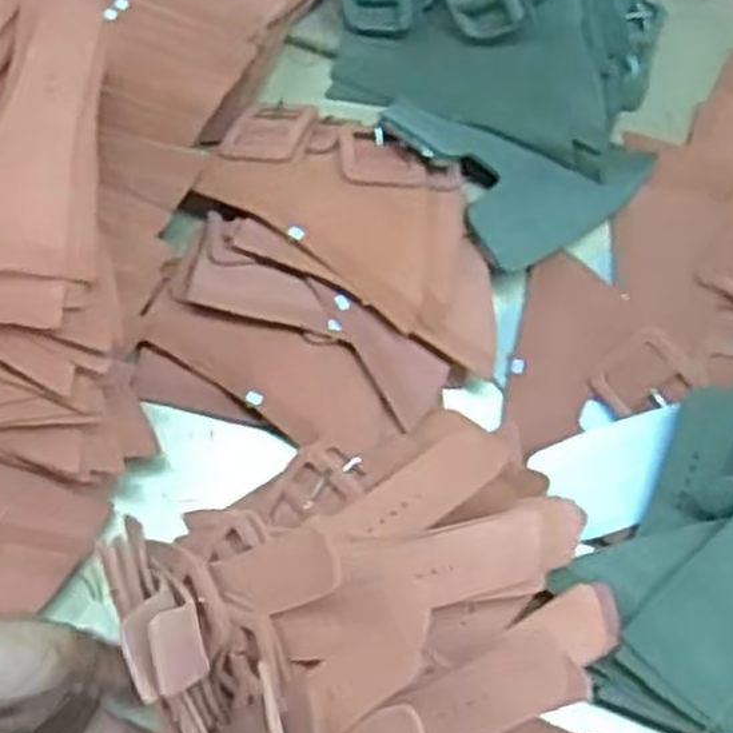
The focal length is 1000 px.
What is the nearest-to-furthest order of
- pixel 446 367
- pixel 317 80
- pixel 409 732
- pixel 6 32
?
1. pixel 409 732
2. pixel 6 32
3. pixel 446 367
4. pixel 317 80

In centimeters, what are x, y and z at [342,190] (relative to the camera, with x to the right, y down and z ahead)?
(-1.3, -9.6, 54.1)

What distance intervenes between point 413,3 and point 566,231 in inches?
6.28

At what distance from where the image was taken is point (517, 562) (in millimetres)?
446

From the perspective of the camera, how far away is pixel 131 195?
0.542 metres

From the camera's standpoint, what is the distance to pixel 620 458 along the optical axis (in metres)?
0.525

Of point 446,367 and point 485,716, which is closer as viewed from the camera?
point 485,716

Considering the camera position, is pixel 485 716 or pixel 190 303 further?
pixel 190 303

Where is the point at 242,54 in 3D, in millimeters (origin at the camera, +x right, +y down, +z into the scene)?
(-71, -179, 566)

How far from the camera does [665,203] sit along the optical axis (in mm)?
575

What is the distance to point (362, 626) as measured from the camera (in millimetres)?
423

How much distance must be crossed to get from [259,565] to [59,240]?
171 millimetres

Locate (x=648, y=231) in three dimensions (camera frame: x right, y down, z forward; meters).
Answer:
(0.158, -0.076, 0.573)

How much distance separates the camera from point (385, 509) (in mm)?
480

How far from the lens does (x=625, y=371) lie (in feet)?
1.800

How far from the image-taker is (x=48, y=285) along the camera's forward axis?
443 millimetres

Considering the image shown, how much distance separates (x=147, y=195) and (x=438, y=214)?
0.525ft

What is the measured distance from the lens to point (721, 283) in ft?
1.778

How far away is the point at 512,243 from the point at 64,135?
24.7 centimetres

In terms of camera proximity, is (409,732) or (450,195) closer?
(409,732)

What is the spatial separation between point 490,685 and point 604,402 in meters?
0.183

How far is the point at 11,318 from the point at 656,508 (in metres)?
0.332

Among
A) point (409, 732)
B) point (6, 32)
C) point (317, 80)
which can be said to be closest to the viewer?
point (409, 732)
